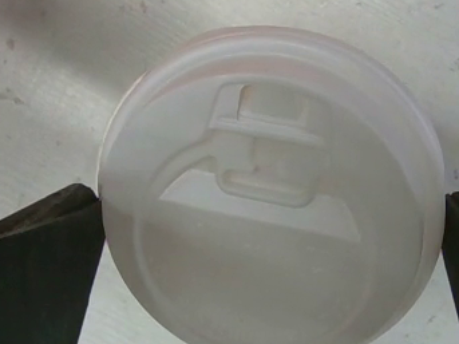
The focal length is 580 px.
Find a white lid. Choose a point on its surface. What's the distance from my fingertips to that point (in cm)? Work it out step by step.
Where the fingertips would meet: at (268, 197), depth ≈ 14.9 cm
White lid: at (270, 153), depth ≈ 12.8 cm
Forward = object depth - fingertip depth = 12.8 - 14.9 = -2.1 cm
Right of the fingertips ≈ 0.1 cm
Down from the fingertips ≈ -1.2 cm
Distance = √(forward² + right² + down²) = √((-2.1)² + 0.1² + (-1.2)²) = 2.4 cm
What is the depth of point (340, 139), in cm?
12.5
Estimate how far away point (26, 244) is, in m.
0.105
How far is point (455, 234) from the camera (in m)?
0.135
